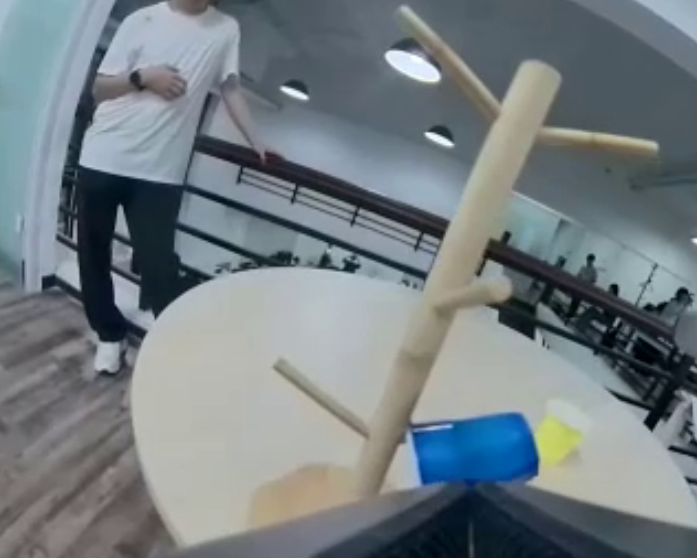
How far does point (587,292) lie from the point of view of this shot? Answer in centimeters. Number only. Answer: 105.3
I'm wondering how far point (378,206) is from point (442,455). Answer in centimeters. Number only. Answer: 116.1
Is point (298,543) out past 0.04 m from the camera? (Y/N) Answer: Y
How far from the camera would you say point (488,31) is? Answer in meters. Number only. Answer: 3.077
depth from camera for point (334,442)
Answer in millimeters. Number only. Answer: 345
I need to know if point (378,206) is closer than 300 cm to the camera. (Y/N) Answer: Y
